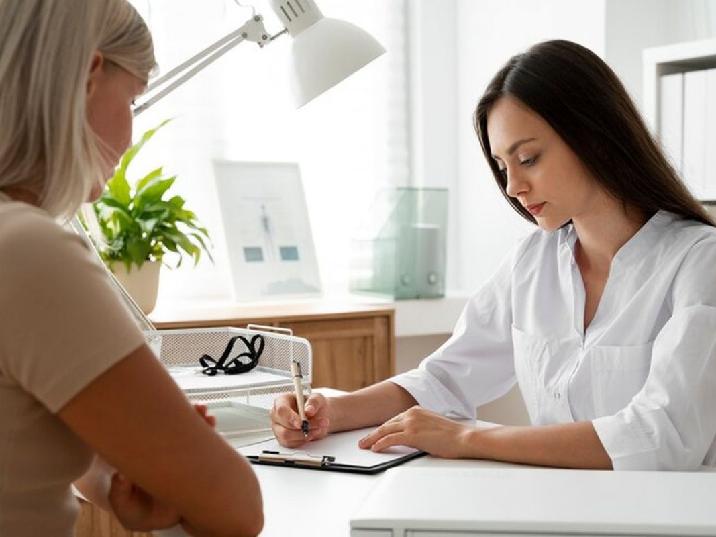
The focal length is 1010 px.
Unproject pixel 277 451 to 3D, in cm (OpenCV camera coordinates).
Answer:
(-12, 26, 146)

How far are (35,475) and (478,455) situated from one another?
700mm

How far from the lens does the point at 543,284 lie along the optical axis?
1.79 meters

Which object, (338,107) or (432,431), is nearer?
(432,431)

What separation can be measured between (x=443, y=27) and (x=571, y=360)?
227cm

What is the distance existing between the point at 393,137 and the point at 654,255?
2.17 m

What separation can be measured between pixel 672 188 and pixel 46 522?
116 cm

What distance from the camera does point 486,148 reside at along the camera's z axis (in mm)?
1890

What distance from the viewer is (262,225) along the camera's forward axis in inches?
131

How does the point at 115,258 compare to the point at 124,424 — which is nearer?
the point at 124,424

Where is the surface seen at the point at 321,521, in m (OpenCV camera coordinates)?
(-0.04, 0.29, 1.15)

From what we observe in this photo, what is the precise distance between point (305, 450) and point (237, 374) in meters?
0.25

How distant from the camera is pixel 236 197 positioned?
331 centimetres

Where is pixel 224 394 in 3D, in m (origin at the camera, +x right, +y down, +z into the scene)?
(-0.21, 0.19, 1.55)

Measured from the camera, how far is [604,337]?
1.61 metres

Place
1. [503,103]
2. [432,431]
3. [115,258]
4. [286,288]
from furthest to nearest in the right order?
[286,288]
[115,258]
[503,103]
[432,431]

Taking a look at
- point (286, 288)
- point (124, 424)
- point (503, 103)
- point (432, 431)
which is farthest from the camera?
point (286, 288)

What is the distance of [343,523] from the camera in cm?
114

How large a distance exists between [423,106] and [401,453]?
241cm

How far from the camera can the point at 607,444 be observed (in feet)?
4.50

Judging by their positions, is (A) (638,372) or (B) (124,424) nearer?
(B) (124,424)

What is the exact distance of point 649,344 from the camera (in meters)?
1.56

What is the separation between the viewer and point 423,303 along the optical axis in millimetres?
3320
